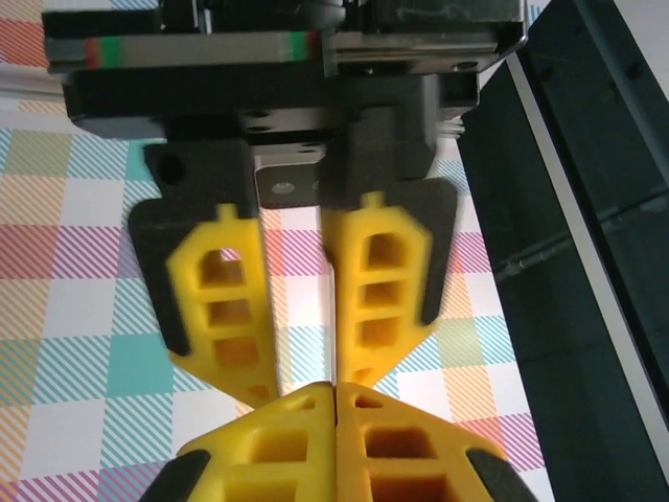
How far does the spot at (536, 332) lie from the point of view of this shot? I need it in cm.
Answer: 255.5
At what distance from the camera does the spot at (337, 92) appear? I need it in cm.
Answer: 7.7
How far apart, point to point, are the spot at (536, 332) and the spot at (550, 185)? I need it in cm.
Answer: 90.6
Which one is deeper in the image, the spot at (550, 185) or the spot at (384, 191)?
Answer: spot at (550, 185)
